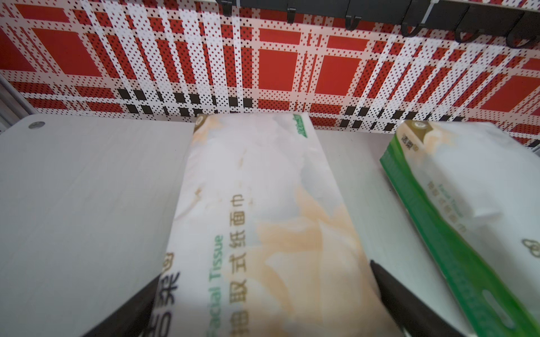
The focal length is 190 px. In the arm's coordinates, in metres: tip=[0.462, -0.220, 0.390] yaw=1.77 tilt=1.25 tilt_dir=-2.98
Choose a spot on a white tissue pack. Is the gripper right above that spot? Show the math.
White tissue pack: at (256, 189)
Spot straight below the gripper: (268, 290)
Gap right in the picture ≈ -0.011 m
Gap up in the picture ≈ 0.027 m
Picture right, in the arm's axes = (cos(yaw), sin(yaw)) = (cos(1.77), sin(1.77)) = (-0.198, 0.980)
Picture up, in the arm's axes = (-sin(yaw), cos(yaw)) = (-0.980, -0.198)
Move = gap right × picture right + gap up × picture up = -0.011 × (-0.198, 0.980) + 0.027 × (-0.980, -0.198) = (-0.024, -0.016) m
Target = tip + move = (0.462, -0.220) + (-0.024, -0.016) = (0.438, -0.236) m
Distance to move = √((-0.024)² + (-0.016)²) = 0.029 m
Lined up (within 0.02 m)? 0.029 ≥ 0.02, so no
